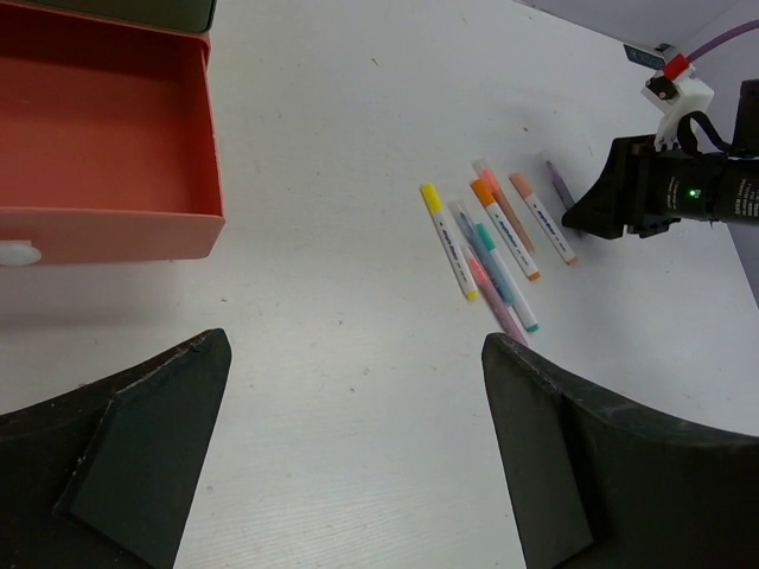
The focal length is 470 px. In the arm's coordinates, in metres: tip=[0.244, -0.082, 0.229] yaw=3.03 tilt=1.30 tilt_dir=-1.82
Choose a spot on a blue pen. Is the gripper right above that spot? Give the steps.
Blue pen: at (459, 212)
Going straight down, the gripper lands at: (229, 414)
Gap right in the picture ≈ 0.202 m
Gap up in the picture ≈ 0.208 m
Picture right, in the arm's axes = (cos(yaw), sin(yaw)) = (cos(3.03), sin(3.03)) = (-0.994, 0.111)
Picture up, in the arm's axes = (-sin(yaw), cos(yaw)) = (-0.111, -0.994)
Move = gap right · picture right + gap up · picture up = 0.202 · (-0.994, 0.111) + 0.208 · (-0.111, -0.994) = (-0.224, -0.184) m
Target = tip + move = (0.244, -0.082) + (-0.224, -0.184) = (0.020, -0.266) m
Distance to move = √((-0.224)² + (-0.184)²) = 0.290 m
Lined up (within 0.02 m)? 0.290 ≥ 0.02, so no
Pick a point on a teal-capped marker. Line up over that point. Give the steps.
Teal-capped marker: at (520, 305)
Going straight down, the gripper lands at: (229, 414)
Gap right in the picture ≈ 0.269 m
Gap up in the picture ≈ 0.120 m
Picture right, in the arm's axes = (cos(yaw), sin(yaw)) = (cos(3.03), sin(3.03)) = (-0.994, 0.111)
Picture up, in the arm's axes = (-sin(yaw), cos(yaw)) = (-0.111, -0.994)
Move = gap right · picture right + gap up · picture up = 0.269 · (-0.994, 0.111) + 0.120 · (-0.111, -0.994) = (-0.281, -0.089) m
Target = tip + move = (0.244, -0.082) + (-0.281, -0.089) = (-0.037, -0.171) m
Distance to move = √((-0.281)² + (-0.089)²) = 0.295 m
Lined up before moving (within 0.02 m)? 0.295 ≥ 0.02, so no
